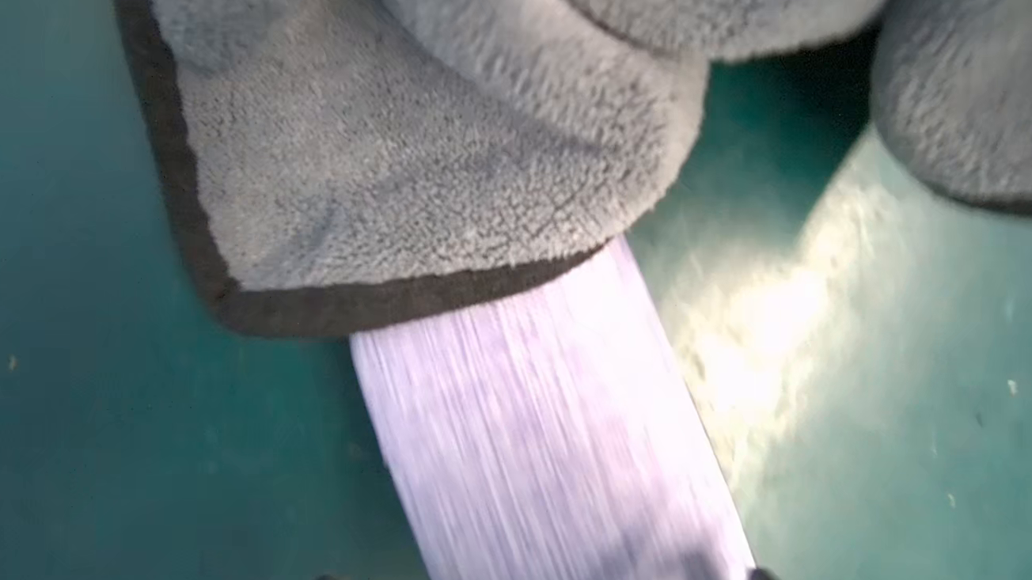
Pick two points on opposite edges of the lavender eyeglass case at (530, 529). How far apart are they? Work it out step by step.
Real size ≈ 6.0 cm
Edge pixels: (426, 570), (716, 458)
Size in pixels = √((716 - 426)² + (570 - 458)²) = 311 px
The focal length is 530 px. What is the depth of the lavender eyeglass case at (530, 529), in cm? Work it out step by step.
Depth = focal length × real size / size in pixels = 530 × 6.0 / 311 = 10.2 cm
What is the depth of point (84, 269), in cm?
12.4
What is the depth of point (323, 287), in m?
0.102
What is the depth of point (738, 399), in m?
0.138
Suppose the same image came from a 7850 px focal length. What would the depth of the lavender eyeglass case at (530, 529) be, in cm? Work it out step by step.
Depth = focal length × real size / size in pixels = 7850 × 6.0 / 311 = 151.4 cm
